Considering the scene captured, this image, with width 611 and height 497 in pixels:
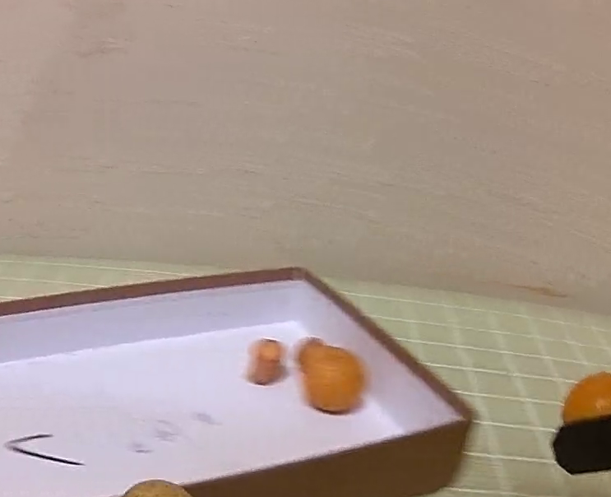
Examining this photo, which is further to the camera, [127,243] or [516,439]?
[127,243]

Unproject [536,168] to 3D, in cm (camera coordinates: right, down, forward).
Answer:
(22.0, -8.2, 55.2)

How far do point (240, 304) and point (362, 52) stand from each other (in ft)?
0.828

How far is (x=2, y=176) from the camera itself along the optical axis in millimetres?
565

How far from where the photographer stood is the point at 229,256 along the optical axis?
58.6 cm

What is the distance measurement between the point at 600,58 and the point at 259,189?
1.169 ft

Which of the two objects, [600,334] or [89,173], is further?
[89,173]

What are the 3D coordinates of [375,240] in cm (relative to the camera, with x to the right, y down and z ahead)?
(6.6, -0.9, 57.8)

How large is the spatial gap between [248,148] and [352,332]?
22.8cm

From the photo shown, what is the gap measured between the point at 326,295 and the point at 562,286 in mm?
290

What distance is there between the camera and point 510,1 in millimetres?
507

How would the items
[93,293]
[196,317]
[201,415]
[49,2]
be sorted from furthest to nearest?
[49,2], [196,317], [93,293], [201,415]

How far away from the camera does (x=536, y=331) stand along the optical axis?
0.509 meters

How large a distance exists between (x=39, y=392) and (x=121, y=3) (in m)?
0.359

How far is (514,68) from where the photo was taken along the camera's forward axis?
1.725 feet

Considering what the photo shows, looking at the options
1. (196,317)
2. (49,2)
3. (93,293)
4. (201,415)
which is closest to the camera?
(201,415)

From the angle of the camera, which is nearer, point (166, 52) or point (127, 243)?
point (166, 52)

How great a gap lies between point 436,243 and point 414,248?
2.2 centimetres

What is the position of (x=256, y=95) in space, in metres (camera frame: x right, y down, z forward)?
(-0.039, -0.138, 0.542)

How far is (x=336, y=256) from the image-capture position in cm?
58.3

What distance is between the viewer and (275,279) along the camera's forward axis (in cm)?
45.6

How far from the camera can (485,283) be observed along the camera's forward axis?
585 millimetres

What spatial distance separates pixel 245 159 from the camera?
55.9cm
